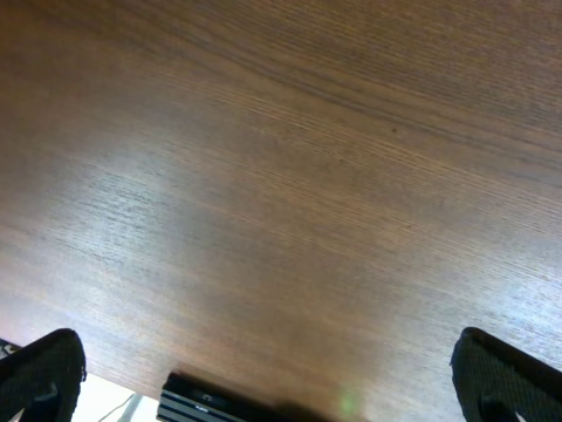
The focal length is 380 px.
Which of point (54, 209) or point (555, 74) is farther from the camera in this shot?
point (54, 209)

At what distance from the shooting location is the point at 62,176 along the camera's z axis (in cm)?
31.9

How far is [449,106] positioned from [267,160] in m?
0.123

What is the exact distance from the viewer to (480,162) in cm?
24.5

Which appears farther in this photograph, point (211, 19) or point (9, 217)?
point (9, 217)

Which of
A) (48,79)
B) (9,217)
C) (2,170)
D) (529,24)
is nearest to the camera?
(529,24)

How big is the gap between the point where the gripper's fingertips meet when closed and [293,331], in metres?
0.259

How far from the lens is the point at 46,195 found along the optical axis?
33.2 centimetres

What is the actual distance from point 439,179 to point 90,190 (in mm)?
275

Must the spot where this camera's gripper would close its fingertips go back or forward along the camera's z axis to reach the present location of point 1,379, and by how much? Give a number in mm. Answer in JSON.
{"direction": "back", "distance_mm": 28}

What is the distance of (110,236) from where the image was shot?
0.338m

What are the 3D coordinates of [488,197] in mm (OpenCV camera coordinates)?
(138, -9, 254)

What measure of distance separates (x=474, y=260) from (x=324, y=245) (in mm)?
108

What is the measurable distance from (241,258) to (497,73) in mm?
221

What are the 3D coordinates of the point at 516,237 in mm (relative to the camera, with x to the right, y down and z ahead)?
(161, 18, 262)

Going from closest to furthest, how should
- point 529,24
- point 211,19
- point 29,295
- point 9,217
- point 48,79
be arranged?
point 529,24, point 211,19, point 48,79, point 9,217, point 29,295

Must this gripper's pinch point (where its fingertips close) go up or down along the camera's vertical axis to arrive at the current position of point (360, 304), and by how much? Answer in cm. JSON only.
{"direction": "down", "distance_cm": 4.3}

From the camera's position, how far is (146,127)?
28.2cm

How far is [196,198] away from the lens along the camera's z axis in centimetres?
30.1

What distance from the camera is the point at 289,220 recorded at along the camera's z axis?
0.293m

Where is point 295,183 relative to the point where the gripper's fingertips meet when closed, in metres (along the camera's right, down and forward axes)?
(0.013, -0.054, 0.182)

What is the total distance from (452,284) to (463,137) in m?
0.113

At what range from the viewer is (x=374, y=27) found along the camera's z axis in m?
0.223

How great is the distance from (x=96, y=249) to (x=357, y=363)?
0.262 metres

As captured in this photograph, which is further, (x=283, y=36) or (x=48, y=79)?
(x=48, y=79)

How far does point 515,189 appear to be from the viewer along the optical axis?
248 millimetres

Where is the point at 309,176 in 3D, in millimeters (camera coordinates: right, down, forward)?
(20, -25, 273)
